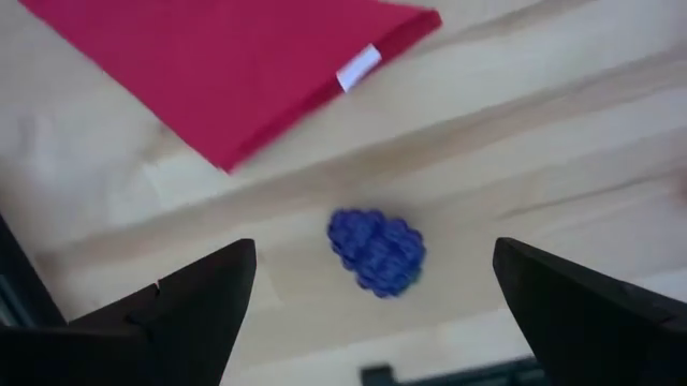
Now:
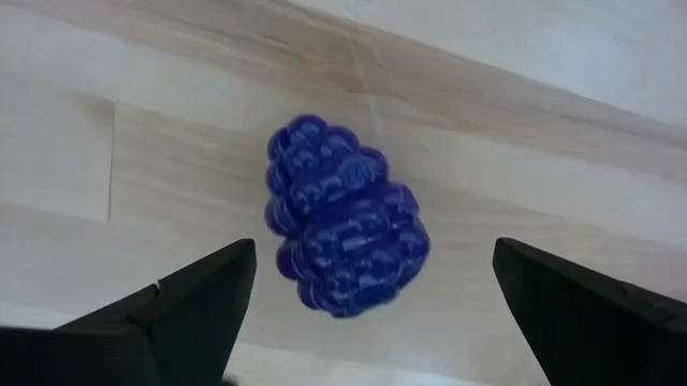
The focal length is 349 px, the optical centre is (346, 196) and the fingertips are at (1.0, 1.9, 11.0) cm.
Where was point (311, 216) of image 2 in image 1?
[356, 256]
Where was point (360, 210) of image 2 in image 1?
[374, 244]
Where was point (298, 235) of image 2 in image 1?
[355, 267]
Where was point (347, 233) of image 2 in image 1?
[373, 256]
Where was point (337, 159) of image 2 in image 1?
[355, 225]
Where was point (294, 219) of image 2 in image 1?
[350, 261]
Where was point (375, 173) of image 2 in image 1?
[375, 223]
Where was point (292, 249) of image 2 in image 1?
[357, 275]
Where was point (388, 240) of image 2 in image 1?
[394, 250]
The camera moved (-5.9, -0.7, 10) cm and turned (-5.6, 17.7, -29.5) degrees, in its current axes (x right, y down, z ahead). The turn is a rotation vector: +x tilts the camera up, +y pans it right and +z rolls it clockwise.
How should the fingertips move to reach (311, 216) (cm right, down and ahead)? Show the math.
Same point in image 1: (356, 256)
Lens distortion: small
With the camera's turn undone = (356, 256) rotated by (5.6, -17.7, 29.5) degrees = (227, 194)
Shift in x = 227 − 311 = -84 px
Pixels from centre = 227 − 346 = -119 px
Depth = (focal length × move right − pixels from centre × move ahead) / shift = (349 × (-5.9) − (-119) × 10) / (-84) = (-2059.1 − (-1190)) / (-84) = -869.1 / (-84) = 10.3 cm
Right of the camera = (x − centre x) × depth / focal length = (311 − 346) × 10.3 / 349 = -1.0 cm
Down from the camera = (y − centre y) × depth / focal length = (216 − 196) × 10.3 / 349 = 0.6 cm
Offset = (right, down, depth) − fingertips = (-1.0, 0.6, 10.3) − (1.0, 1.9, 11.0) = (-2.0, -1.3, -0.7) cm
Between the fingers? maybe
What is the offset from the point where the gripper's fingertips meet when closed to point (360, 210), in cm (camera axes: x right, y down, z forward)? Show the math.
Same point in image 1: (374, 244)
Lens distortion: small
With the camera's turn undone = (374, 244) rotated by (5.6, -17.7, 29.5) degrees = (250, 192)
Shift in x = 250 − 360 = -110 px
Pixels from centre = 250 − 346 = -96 px
Depth = (focal length × move right − pixels from centre × move ahead) / shift = (349 × (-5.9) − (-96) × 10) / (-110) = (-2059.1 − (-960)) / (-110) = -1099.1 / (-110) = 10.0 cm
Right of the camera = (x − centre x) × depth / focal length = (360 − 346) × 10.0 / 349 = 0.4 cm
Down from the camera = (y − centre y) × depth / focal length = (210 − 196) × 10.0 / 349 = 0.4 cm
Offset = (right, down, depth) − fingertips = (0.4, 0.4, 10.0) − (1.0, 1.9, 11.0) = (-0.6, -1.5, -1.0) cm
Between the fingers? maybe
